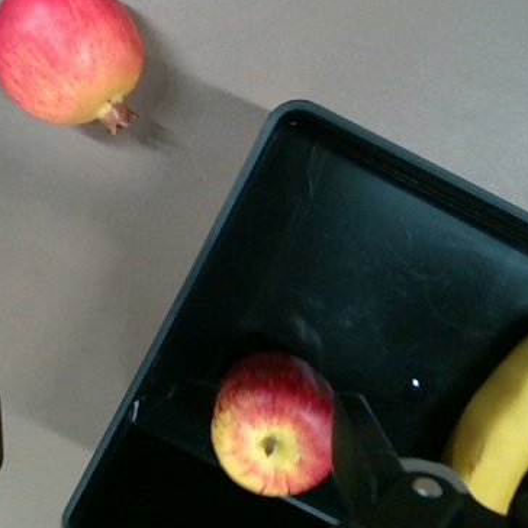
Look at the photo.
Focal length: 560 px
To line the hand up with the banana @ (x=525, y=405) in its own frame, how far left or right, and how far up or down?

right 0.186 m, down 0.056 m

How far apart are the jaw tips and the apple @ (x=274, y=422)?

0.143 m

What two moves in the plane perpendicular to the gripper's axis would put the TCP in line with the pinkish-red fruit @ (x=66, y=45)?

left 0.053 m, up 0.130 m

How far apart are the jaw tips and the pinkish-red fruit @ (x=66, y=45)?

0.178 m

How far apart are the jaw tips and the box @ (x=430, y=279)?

0.227 m

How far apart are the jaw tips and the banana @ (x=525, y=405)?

0.237 m

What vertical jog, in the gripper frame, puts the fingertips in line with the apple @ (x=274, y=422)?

down 0.059 m

